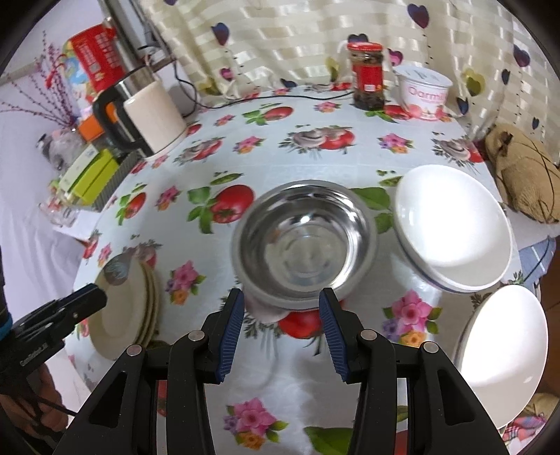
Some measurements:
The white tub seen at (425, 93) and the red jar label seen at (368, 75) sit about 105 mm from each other.
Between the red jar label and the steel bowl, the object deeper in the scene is the red jar label.
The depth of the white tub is 238 mm.
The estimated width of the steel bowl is 127 mm.
